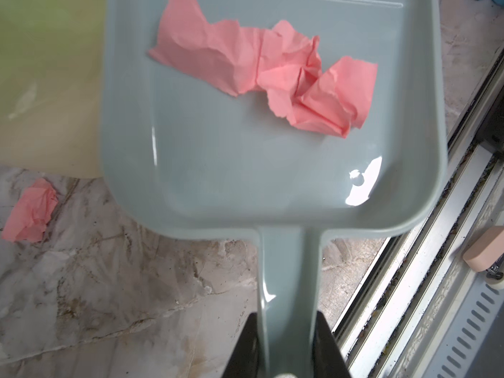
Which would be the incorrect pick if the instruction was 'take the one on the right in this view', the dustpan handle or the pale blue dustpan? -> the pale blue dustpan
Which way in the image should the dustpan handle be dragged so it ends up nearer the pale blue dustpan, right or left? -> left
